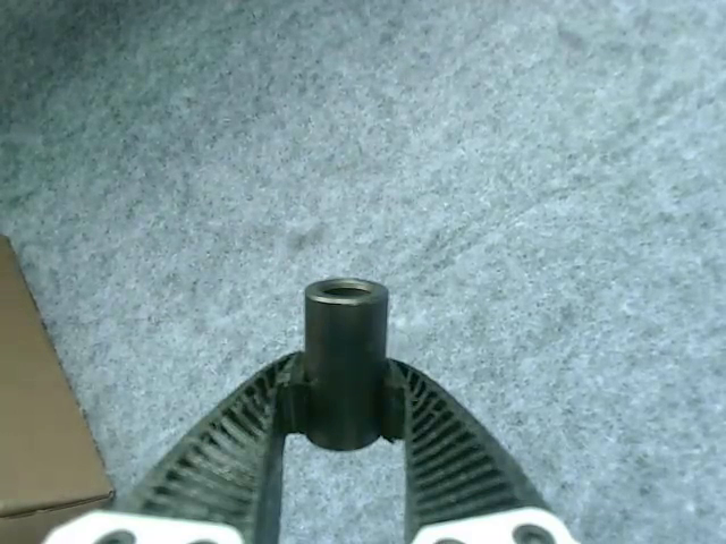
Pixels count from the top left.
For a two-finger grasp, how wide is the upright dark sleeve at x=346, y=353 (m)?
about 0.018 metres

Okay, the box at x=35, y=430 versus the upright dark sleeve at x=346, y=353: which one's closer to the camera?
the upright dark sleeve

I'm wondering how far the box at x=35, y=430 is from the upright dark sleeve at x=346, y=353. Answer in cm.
about 15.7 centimetres

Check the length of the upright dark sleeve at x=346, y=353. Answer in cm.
about 3.7 centimetres

